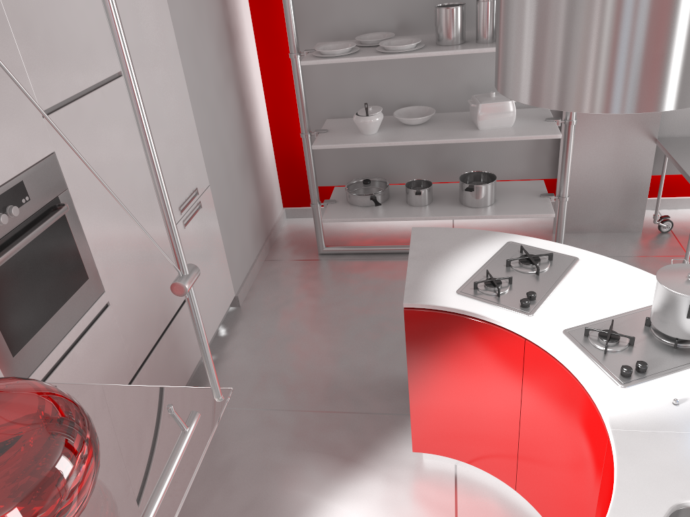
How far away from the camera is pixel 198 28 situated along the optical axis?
131 inches

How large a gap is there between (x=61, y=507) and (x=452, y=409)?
6.60 feet

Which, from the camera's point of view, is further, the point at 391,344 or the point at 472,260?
the point at 391,344

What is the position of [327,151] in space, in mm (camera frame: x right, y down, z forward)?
(-124, -776, 4316)

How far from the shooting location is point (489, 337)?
2.12m

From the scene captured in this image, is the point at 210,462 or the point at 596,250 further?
the point at 596,250

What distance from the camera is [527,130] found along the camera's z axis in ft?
11.6

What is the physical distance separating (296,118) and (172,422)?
4020mm

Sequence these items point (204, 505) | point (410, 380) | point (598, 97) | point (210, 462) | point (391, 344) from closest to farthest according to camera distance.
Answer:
point (598, 97), point (410, 380), point (204, 505), point (210, 462), point (391, 344)

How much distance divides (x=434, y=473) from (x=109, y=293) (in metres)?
1.57

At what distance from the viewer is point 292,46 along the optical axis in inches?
143

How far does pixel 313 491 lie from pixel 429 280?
107cm

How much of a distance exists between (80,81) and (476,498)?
2.28 m

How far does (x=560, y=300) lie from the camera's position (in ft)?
6.95

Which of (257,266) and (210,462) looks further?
(257,266)

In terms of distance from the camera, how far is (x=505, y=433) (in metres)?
2.28

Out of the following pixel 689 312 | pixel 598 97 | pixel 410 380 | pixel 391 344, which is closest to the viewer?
pixel 598 97

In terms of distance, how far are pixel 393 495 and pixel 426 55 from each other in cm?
229

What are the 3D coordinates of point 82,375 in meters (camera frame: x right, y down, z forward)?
(-0.99, 0.44, 2.26)

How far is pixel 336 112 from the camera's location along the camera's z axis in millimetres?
4162

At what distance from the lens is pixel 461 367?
227 cm

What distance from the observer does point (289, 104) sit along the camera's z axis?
14.7 ft

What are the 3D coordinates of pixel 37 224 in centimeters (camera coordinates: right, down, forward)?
(-104, -12, 203)
